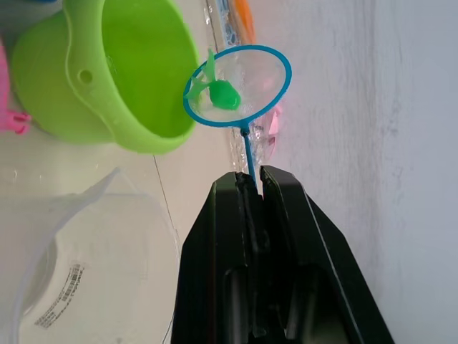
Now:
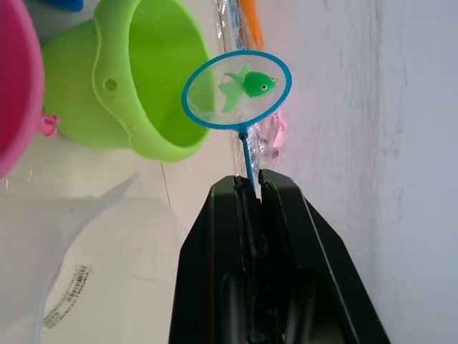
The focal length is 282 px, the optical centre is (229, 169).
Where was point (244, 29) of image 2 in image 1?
[233, 12]
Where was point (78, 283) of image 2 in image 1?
[72, 282]
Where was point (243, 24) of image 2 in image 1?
[231, 7]
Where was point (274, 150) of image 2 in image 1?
[270, 136]
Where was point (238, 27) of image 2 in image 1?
[227, 11]
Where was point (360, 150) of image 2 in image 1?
[357, 132]
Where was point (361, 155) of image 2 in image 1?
[358, 137]
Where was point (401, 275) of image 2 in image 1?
[402, 253]
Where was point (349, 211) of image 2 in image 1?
[349, 192]
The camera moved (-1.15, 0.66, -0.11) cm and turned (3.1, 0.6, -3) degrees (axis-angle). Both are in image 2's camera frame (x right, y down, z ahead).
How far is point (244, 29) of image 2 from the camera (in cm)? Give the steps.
Match in image 1: (233, 12)
Lens distortion: small
Without the rotation = (233, 12) rotated by (-3.1, -0.6, 3) degrees = (238, 32)
Disparity in x = 238 - 244 = -6 px, too small to triangulate
Depth by eye ≈ 47.6 cm
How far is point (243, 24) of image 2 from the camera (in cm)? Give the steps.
Match in image 1: (231, 7)
Lens distortion: small
Without the rotation = (231, 7) rotated by (-3.1, -0.6, 3) degrees = (236, 27)
Disparity in x = 236 - 243 = -7 px, too small to triangulate
Depth by eye ≈ 47.2 cm
